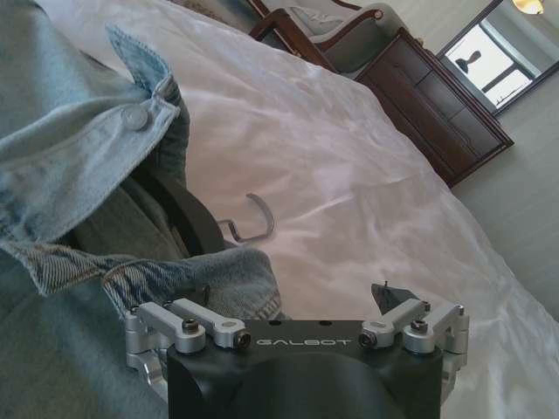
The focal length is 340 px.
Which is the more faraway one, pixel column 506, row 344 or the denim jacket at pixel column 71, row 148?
pixel column 506, row 344

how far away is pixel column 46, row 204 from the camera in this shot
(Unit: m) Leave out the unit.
0.175

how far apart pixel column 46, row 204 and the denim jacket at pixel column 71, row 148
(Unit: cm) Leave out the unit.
3.9

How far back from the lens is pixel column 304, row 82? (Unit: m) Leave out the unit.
0.790

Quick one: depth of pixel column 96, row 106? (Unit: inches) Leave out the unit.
8.3

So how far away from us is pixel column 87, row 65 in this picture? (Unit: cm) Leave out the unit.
25.1

